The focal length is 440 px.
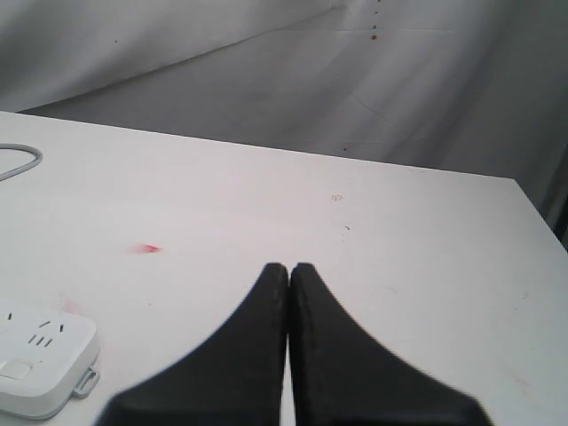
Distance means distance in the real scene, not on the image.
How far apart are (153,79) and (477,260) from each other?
0.735 metres

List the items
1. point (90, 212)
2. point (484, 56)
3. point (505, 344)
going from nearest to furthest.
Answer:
point (505, 344)
point (90, 212)
point (484, 56)

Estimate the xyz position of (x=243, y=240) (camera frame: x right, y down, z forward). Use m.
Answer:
(-0.043, 0.052, 0.480)

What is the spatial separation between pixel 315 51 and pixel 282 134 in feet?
0.646

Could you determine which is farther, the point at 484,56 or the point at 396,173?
the point at 484,56

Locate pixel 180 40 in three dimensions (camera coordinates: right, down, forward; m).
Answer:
(-0.207, -0.309, 0.889)

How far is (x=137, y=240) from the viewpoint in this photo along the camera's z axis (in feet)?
1.518

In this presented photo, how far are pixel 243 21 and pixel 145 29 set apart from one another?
19.6 cm

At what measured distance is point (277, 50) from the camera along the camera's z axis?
2.945 feet

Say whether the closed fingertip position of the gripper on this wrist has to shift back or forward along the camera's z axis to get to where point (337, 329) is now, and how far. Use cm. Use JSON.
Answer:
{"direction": "back", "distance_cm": 3.9}

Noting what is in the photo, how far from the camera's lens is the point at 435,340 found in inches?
15.28

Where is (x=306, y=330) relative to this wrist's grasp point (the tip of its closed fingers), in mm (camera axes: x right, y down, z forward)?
(3, -8, -38)

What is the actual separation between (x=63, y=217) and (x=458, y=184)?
0.524 meters

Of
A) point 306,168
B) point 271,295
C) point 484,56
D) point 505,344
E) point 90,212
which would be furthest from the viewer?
point 484,56

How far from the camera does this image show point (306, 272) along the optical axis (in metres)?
0.111

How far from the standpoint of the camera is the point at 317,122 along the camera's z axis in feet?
3.214

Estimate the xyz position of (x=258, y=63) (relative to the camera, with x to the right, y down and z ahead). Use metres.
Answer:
(-0.051, -0.271, 0.913)

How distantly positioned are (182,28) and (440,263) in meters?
0.678

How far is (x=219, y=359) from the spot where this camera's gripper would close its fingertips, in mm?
53

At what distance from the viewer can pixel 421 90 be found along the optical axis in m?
0.929

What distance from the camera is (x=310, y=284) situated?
10.2 centimetres

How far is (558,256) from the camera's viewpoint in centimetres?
51.4

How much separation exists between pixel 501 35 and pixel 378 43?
236 mm

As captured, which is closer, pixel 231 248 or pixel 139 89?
pixel 231 248

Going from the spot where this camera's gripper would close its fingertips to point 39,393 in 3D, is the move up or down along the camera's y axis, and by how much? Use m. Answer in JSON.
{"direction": "down", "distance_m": 0.095}

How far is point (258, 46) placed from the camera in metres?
0.894
